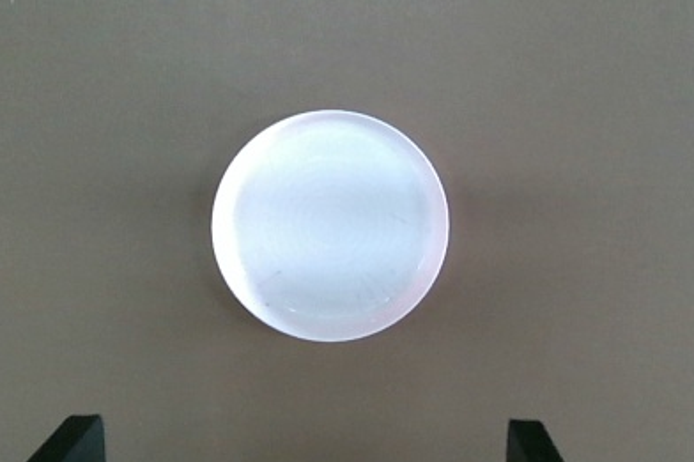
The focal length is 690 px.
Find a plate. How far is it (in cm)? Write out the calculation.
Position in the image: (331, 206)
Opposite edges: (213, 225), (448, 225)
Size in the image = 448 - 213 = 235 px
Real size ≈ 18.6 cm
Depth = focal length × real size / size in the image = 690 × 18.6 / 235 = 54.6 cm
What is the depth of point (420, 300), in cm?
55.2
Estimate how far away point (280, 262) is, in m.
0.554
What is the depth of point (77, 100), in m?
0.530
